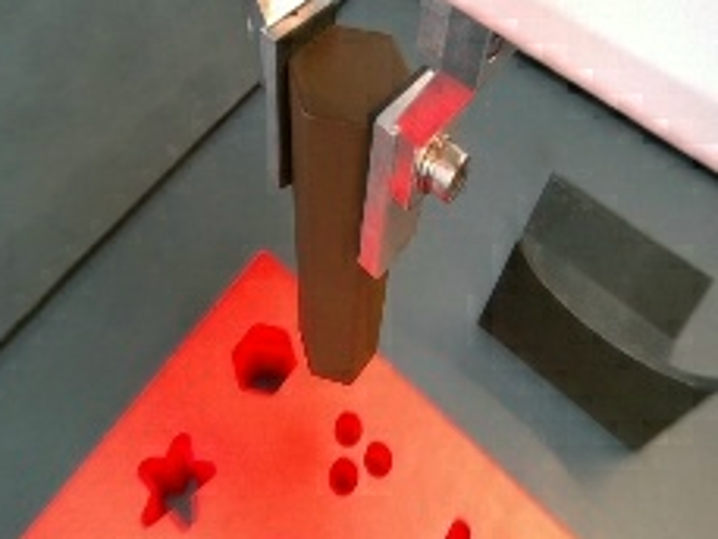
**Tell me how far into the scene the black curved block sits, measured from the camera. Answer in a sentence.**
It's roughly 36 centimeters from the lens.

